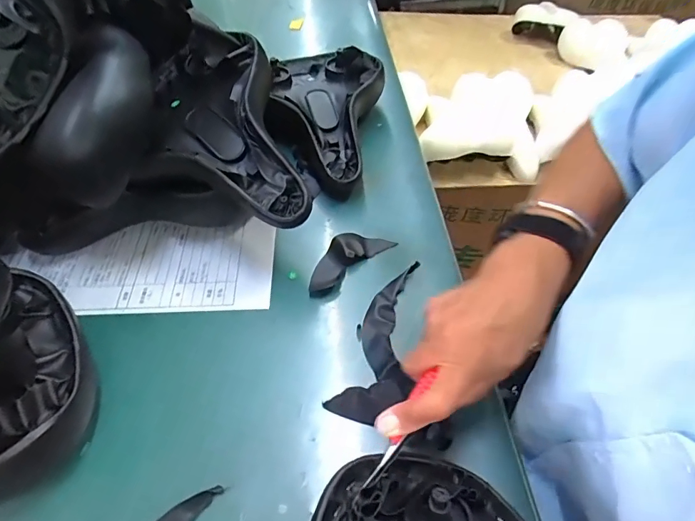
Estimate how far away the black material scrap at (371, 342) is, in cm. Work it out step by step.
Opposite edges: (418, 261), (344, 418)
True size ≈ 15.7 cm
Size in pixels = √((418 - 344)² + (418 - 261)²) = 174 px
Focal length ≈ 430 px
Distance = focal length · true size / size in pixels = 430 · 15.7 / 174 = 38.8 cm
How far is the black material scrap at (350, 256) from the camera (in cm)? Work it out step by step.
Opposite edges: (310, 297), (388, 240)
True size ≈ 10.0 cm
Size in pixels = √((388 - 310)² + (297 - 240)²) = 97 px
Distance = focal length · true size / size in pixels = 430 · 10.0 / 97 = 44.3 cm
